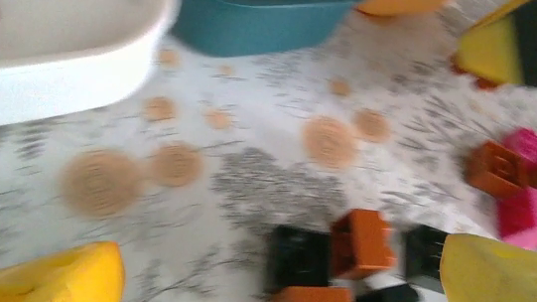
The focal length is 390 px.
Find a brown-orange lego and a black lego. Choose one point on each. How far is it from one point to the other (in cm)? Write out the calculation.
Brown-orange lego: pixel (360, 238), depth ~ 20.4 cm
Black lego: pixel (298, 257), depth ~ 19.7 cm
Gap in the image plane ~ 3.4 cm
Depth gap = 20.4 - 19.7 = 0.7 cm
Distance = sqrt(gap in the image plane**2 + depth gap**2) = sqrt(3.4**2 + 0.7**2) = 3.5 cm
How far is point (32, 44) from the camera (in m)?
0.235
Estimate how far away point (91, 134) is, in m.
0.221
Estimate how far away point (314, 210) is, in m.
0.240
